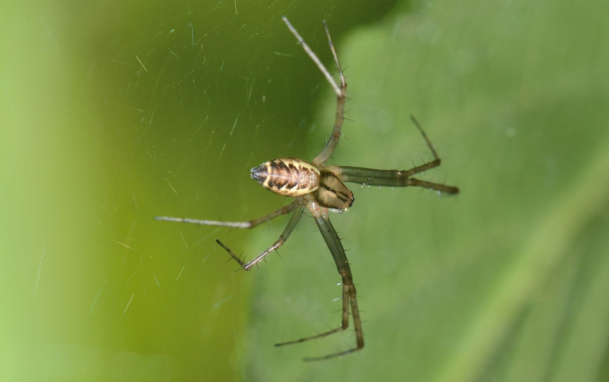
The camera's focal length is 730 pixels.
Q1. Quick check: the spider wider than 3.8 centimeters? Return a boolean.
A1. False

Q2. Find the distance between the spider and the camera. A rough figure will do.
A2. Roughly 4 centimeters.

